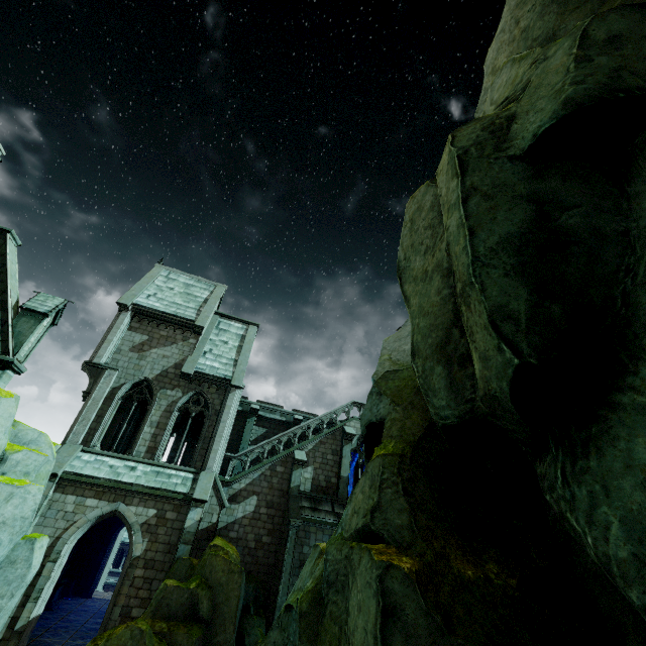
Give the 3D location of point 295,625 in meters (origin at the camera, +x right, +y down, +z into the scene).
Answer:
(-0.50, 5.47, 5.84)

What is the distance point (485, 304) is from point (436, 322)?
1533mm

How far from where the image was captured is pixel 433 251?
6.00 meters

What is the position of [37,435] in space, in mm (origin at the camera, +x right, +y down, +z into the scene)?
(-12249, 4835, 13875)

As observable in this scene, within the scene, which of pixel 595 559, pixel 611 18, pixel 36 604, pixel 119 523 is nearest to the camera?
pixel 595 559

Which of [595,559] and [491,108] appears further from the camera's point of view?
[491,108]

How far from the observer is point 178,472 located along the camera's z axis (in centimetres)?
1734

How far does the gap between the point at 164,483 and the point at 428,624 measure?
1653 centimetres

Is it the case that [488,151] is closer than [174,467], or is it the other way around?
[488,151]

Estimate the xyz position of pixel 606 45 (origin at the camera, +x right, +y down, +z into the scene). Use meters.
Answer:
(3.58, -3.50, 4.09)

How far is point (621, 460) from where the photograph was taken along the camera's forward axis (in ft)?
9.16

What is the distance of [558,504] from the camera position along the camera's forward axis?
10.3 ft

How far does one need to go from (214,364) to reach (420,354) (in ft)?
59.7

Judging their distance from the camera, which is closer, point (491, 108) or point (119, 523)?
point (491, 108)

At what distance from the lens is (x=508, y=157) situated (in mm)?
4477

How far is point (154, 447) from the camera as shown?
17.8 m

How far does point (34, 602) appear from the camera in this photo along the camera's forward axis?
13.1 metres

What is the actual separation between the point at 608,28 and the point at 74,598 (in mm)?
33528

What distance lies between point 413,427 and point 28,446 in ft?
52.5

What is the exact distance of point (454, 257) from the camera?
458cm

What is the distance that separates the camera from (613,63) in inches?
155

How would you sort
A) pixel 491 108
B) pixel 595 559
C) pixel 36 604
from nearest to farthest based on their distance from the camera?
pixel 595 559
pixel 491 108
pixel 36 604

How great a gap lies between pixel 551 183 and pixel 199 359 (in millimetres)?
20601
